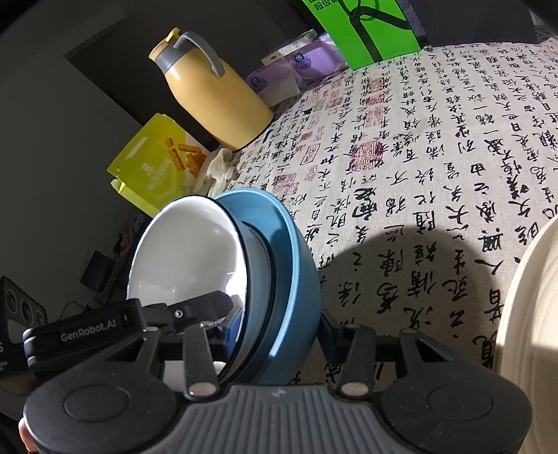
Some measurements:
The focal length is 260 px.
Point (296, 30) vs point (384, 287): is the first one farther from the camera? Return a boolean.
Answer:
True
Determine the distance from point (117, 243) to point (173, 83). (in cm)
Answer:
About 199.7 cm, straight-line.
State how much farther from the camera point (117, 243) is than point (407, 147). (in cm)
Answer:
174.5 cm behind.
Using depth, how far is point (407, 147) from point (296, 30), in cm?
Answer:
I'd say 302.7 cm.
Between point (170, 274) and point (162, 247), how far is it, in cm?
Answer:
Looks like 2.0 cm.
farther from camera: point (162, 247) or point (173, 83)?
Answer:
Point (173, 83) is further away.
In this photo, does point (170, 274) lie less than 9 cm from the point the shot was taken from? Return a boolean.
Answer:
False
